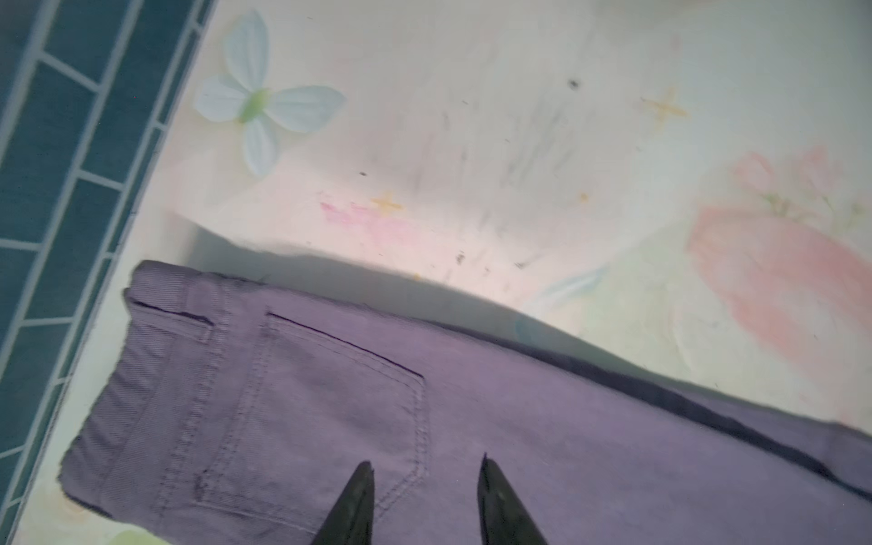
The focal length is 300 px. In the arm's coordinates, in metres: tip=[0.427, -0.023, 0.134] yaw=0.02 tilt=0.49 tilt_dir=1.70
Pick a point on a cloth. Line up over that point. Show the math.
Cloth: at (268, 384)
Going straight down, the gripper lands at: (437, 368)
Gap right in the picture ≈ -0.120 m
Gap up in the picture ≈ -0.013 m
Picture right, in the arm's axes = (cos(yaw), sin(yaw)) = (cos(0.02), sin(0.02)) = (1.000, 0.020)
Picture up, in the arm's axes = (-sin(yaw), cos(yaw)) = (-0.020, 1.000)
Move = gap right · picture right + gap up · picture up = -0.120 · (1.000, 0.020) + (-0.013) · (-0.020, 1.000) = (-0.120, -0.015) m
Goal = tip + move = (0.427, -0.023) + (-0.120, -0.015) = (0.307, -0.038) m
Length of the move = √((-0.120)² + (-0.015)²) = 0.121 m
Lined up before the move (within 0.02 m)? 0.121 ≥ 0.02, so no
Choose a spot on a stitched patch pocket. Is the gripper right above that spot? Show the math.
Stitched patch pocket: at (331, 403)
Going straight down, the gripper lands at: (437, 368)
Gap right in the picture ≈ -0.076 m
Gap up in the picture ≈ -0.025 m
Picture right, in the arm's axes = (cos(yaw), sin(yaw)) = (cos(0.02), sin(0.02)) = (1.000, 0.020)
Picture up, in the arm's axes = (-sin(yaw), cos(yaw)) = (-0.020, 1.000)
Move = gap right · picture right + gap up · picture up = -0.076 · (1.000, 0.020) + (-0.025) · (-0.020, 1.000) = (-0.075, -0.027) m
Goal = tip + move = (0.427, -0.023) + (-0.075, -0.027) = (0.352, -0.050) m
Length of the move = √((-0.075)² + (-0.027)²) = 0.080 m
Lined up (within 0.02 m)? 0.080 ≥ 0.02, so no
